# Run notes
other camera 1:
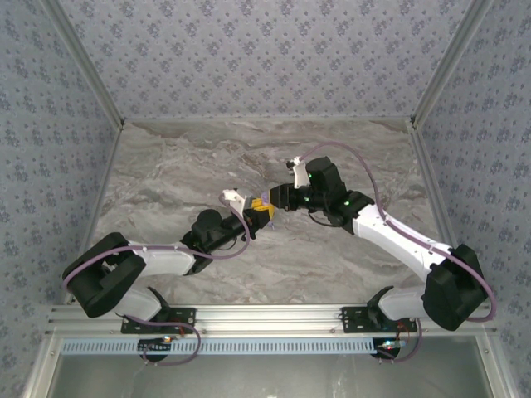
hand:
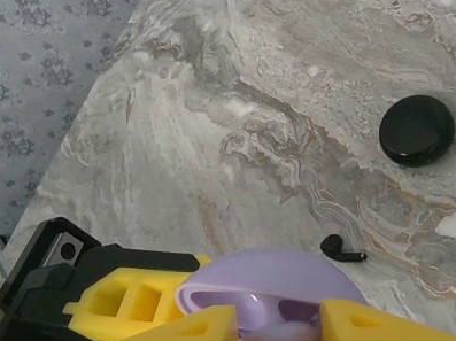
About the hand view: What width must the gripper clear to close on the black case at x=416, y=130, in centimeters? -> Roughly 4.8 centimeters.
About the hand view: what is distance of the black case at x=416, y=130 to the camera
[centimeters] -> Its depth is about 28.8 centimeters.
